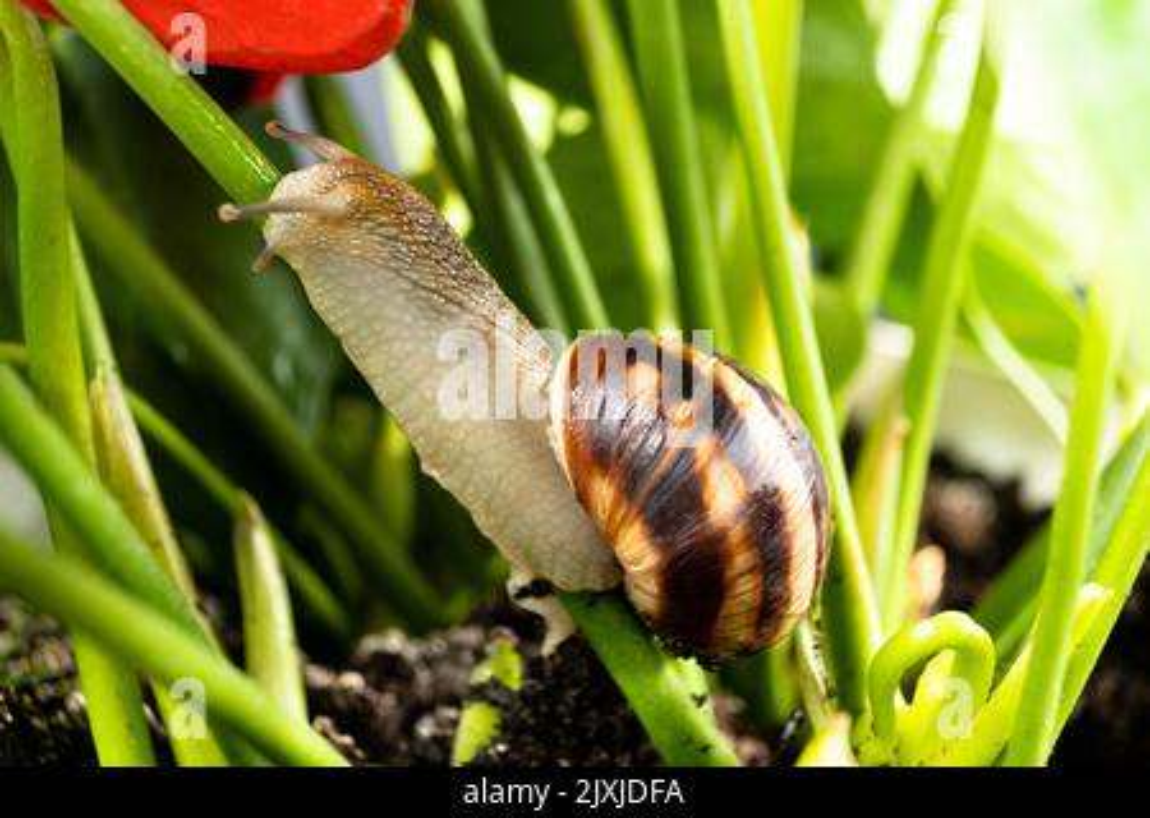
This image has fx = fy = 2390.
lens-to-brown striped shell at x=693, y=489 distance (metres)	0.248
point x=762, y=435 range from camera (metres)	0.247
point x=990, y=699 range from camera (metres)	0.259
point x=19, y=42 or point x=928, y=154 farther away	point x=928, y=154
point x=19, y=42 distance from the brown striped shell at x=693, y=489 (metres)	0.081
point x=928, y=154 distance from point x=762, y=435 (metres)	0.118
